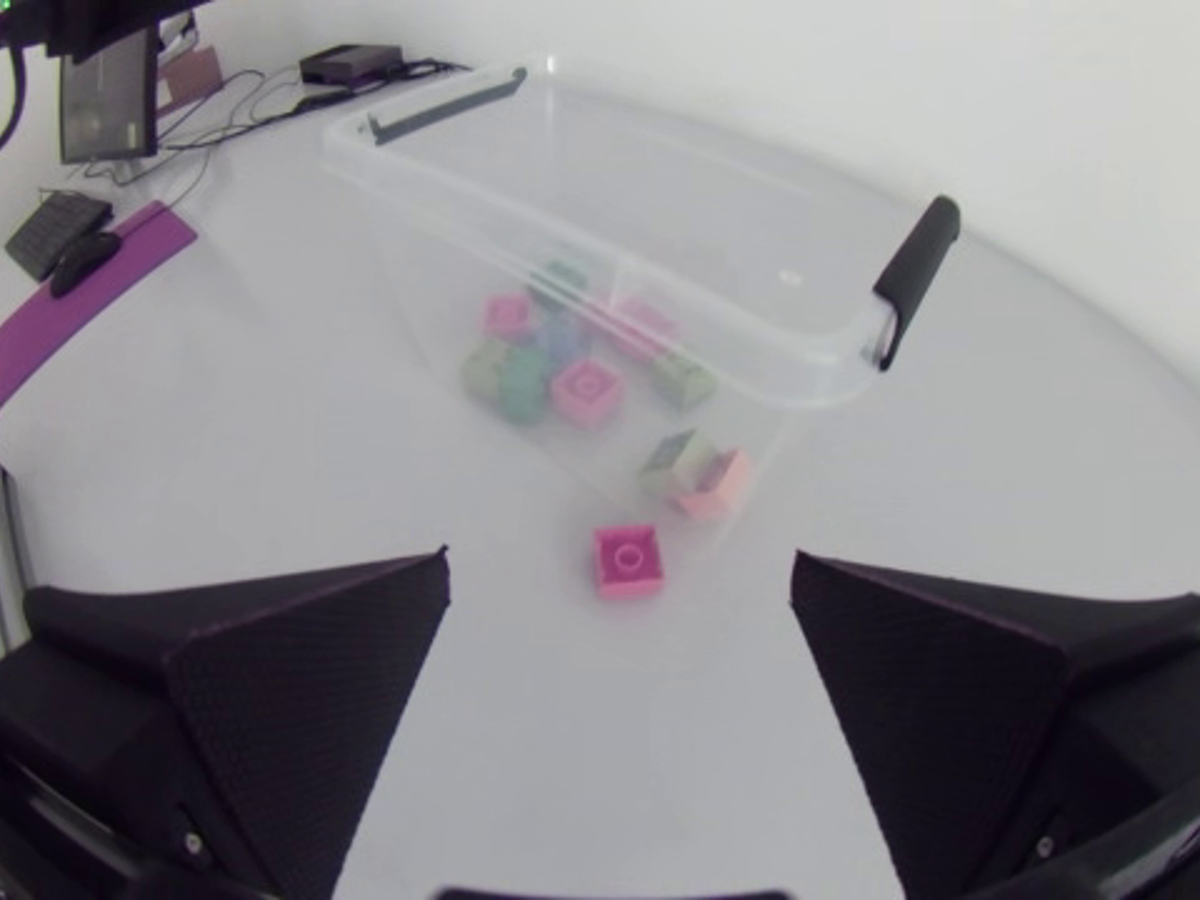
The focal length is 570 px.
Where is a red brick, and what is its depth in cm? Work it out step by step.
Position in the image: (631, 563)
Edges: (593, 562), (661, 562)
Size in the image = 661 - 593 = 68 px
True size ≈ 3.3 cm
Depth = focal length * true size / size in the image = 570 * 3.3 / 68 = 27.7 cm
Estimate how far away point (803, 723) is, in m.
0.240
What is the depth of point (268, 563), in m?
0.275
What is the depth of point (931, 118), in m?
0.516
